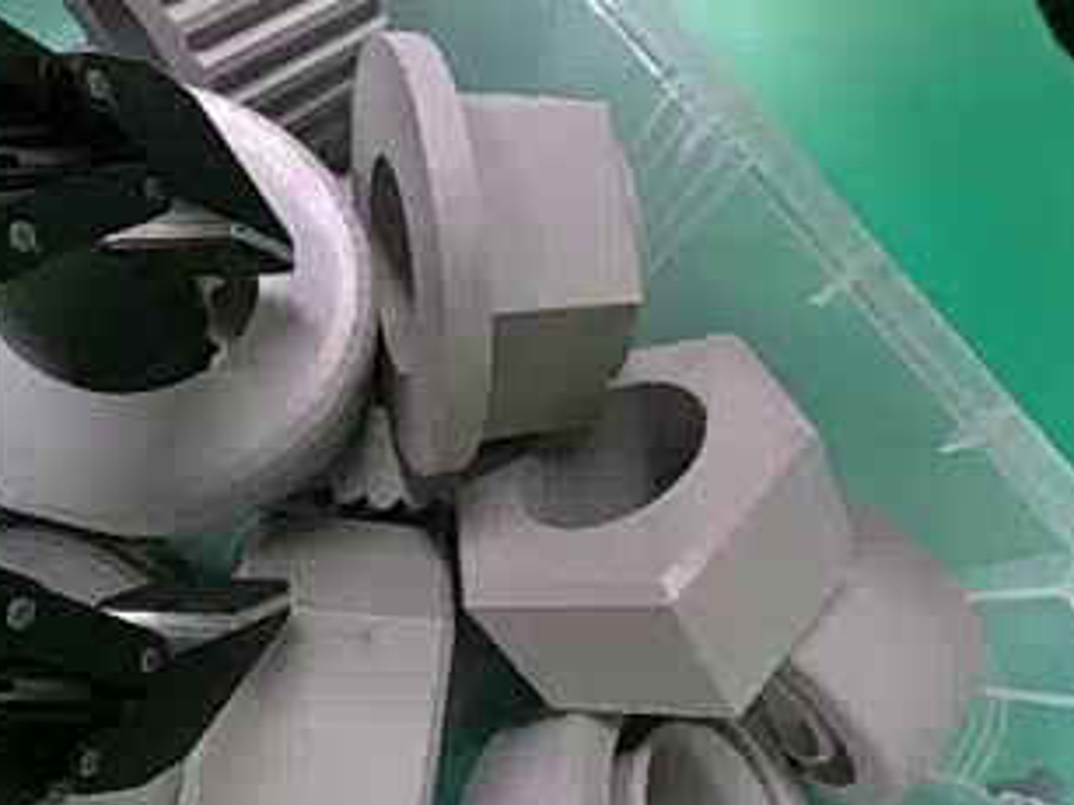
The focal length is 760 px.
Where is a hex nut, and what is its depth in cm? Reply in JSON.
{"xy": [743, 607], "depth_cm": 15.8}
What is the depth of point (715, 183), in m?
0.182
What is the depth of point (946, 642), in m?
0.199
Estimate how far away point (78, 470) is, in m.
0.154
